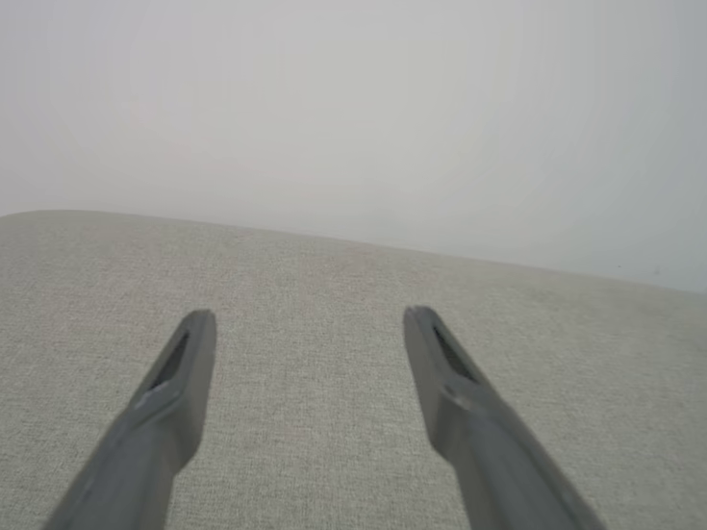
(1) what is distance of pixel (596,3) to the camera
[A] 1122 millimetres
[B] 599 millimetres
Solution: [B] 599 millimetres
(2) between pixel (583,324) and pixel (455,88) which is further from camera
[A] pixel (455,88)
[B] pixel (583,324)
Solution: [A] pixel (455,88)
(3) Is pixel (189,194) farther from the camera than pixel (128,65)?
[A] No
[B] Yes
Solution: [B] Yes
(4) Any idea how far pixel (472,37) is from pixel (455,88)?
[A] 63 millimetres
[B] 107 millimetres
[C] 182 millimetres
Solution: [A] 63 millimetres
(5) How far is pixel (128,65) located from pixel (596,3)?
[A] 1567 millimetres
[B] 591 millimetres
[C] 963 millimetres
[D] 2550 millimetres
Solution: [B] 591 millimetres
